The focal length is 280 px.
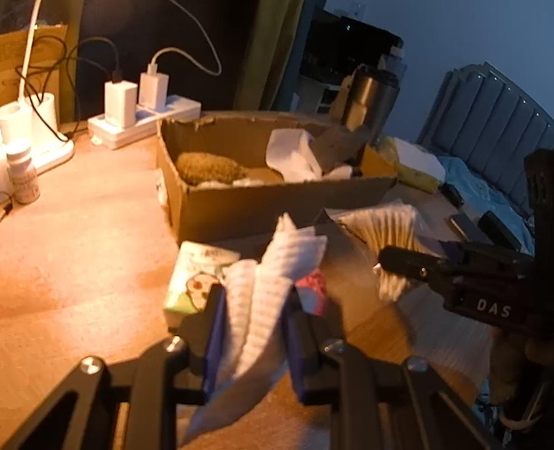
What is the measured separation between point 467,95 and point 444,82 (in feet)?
0.652

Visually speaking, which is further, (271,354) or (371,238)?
(371,238)

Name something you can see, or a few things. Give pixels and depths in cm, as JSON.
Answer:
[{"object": "power strip", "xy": [145, 119], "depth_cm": 33.8}, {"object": "white ribbed cloth", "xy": [267, 294], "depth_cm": 10.7}]

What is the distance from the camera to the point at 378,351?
0.664 ft

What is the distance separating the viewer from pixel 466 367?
0.207m

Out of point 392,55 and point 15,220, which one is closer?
point 15,220

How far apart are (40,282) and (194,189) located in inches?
5.72

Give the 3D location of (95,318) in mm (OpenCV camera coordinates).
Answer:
(-124, 65, 152)

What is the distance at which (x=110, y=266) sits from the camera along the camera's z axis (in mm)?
187

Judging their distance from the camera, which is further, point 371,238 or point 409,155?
point 409,155

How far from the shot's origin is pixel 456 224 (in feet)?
1.303

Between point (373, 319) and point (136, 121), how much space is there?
1.222ft

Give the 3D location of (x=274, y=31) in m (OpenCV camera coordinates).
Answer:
(0.006, -0.675, 0.790)

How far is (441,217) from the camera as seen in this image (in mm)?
421

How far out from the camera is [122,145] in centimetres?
31.5

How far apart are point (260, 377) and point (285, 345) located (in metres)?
0.016

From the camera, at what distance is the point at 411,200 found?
0.429 m

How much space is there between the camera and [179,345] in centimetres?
7.4
